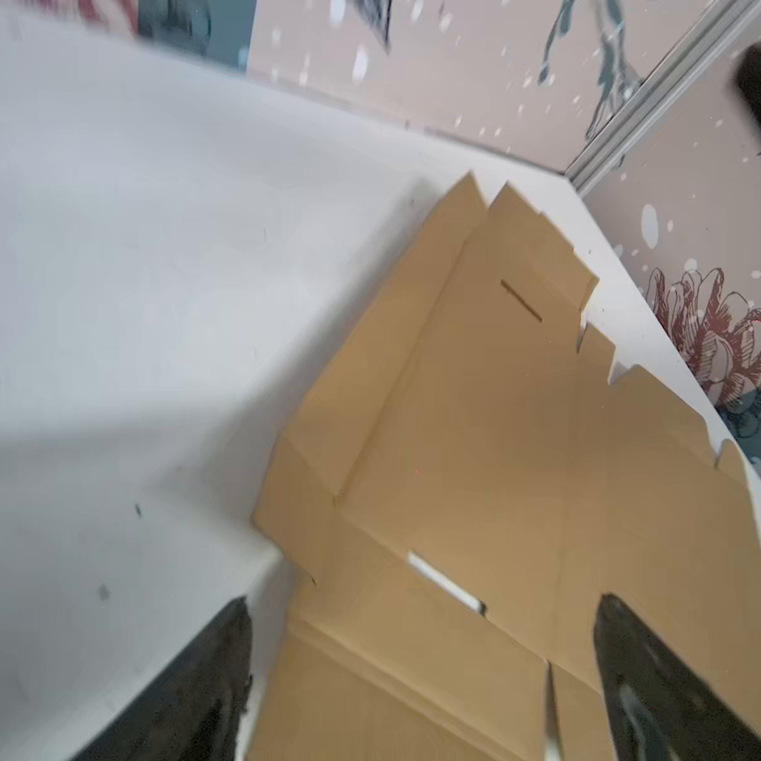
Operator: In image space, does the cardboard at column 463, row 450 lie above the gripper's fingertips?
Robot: yep
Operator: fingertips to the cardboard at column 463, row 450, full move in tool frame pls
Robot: 30 mm right, then 91 mm down, then 179 mm forward
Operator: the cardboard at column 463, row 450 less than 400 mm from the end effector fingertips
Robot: yep
